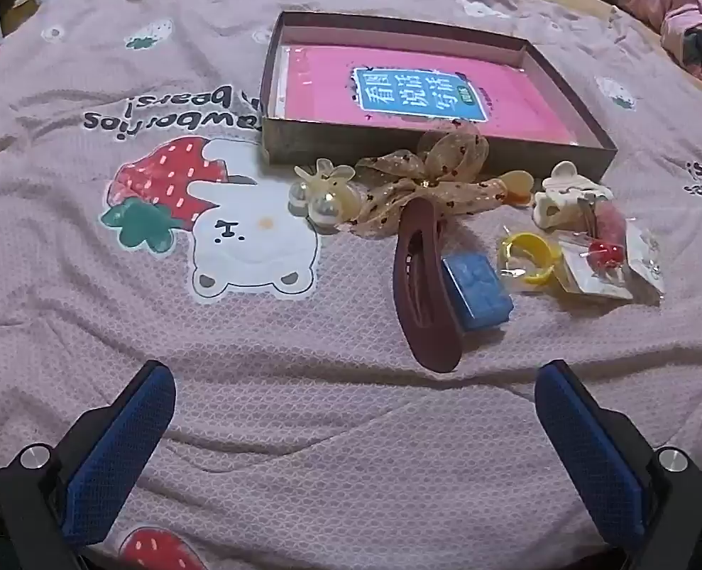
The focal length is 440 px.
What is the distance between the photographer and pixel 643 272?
262mm

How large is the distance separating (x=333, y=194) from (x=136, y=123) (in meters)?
0.198

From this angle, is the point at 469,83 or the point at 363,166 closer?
the point at 363,166

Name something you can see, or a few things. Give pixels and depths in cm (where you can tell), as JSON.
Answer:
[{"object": "yellow ring", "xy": [527, 260]}, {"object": "purple strawberry-print blanket", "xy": [34, 306], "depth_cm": 21.5}, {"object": "pearl clip", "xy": [321, 199], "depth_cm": 27.0}, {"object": "dotted ribbon bow", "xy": [424, 178], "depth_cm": 29.1}, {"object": "shallow brown box", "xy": [282, 143], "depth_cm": 29.7}, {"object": "blue block", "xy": [478, 292], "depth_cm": 23.1}]

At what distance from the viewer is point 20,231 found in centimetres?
23.9

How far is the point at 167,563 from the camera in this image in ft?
0.528

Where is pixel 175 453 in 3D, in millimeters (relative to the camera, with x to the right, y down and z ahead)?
(-82, 81, 184)

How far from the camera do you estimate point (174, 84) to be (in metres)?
0.354

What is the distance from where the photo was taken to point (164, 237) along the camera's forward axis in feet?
0.826

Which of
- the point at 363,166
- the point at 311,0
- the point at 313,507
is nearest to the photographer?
the point at 313,507

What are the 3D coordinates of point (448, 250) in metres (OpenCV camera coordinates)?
(0.062, -0.021, 0.273)

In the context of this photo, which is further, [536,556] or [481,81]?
[481,81]

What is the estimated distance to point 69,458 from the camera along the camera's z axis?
6.8cm

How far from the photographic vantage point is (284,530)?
173mm

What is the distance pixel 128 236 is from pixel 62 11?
1.625 feet

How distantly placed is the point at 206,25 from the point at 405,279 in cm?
39.3

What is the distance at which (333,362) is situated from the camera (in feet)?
0.710

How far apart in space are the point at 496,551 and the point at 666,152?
1.496 ft
